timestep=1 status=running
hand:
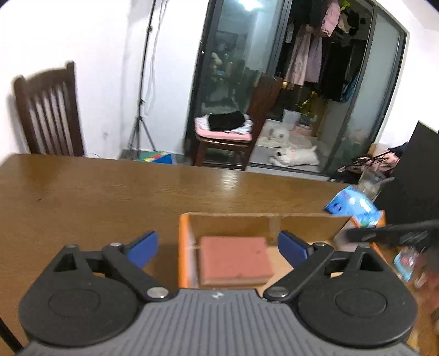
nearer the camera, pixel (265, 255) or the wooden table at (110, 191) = pixel (265, 255)
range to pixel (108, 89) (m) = 1.16
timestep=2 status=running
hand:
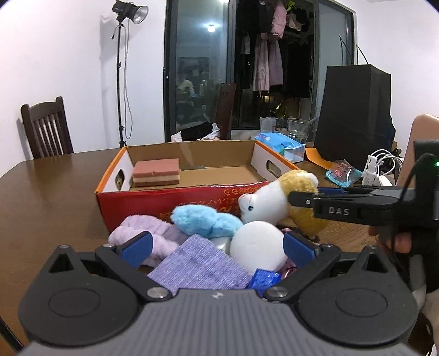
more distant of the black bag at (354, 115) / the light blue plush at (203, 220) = black bag
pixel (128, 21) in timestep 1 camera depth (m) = 1.08
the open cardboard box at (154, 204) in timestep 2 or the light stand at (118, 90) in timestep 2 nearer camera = open cardboard box
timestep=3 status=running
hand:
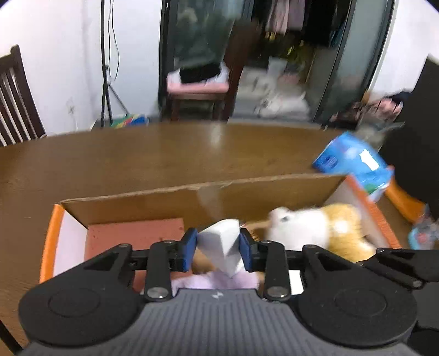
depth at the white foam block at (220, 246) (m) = 0.13
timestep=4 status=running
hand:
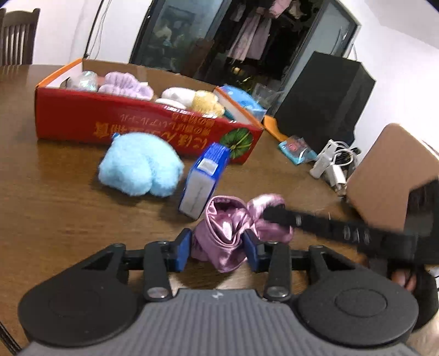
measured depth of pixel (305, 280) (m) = 0.19
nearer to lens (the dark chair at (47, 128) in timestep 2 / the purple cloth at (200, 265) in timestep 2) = purple cloth
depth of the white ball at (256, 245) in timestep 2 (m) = 0.19
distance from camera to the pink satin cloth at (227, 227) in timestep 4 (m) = 0.15
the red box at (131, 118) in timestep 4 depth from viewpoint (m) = 0.22
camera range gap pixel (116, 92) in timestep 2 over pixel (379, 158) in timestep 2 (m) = 1.13
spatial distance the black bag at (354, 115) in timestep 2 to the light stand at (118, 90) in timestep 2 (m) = 1.67
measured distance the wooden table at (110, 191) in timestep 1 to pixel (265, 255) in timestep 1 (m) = 0.31
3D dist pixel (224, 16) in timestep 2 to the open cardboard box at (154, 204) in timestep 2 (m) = 2.11
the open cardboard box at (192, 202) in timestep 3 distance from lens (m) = 0.19
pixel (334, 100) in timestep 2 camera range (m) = 0.55
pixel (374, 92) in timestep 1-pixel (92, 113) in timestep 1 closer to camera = pixel (92, 113) in timestep 1
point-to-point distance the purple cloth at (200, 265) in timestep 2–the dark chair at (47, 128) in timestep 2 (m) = 1.03
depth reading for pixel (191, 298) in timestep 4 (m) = 0.06
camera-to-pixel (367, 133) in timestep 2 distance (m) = 0.44
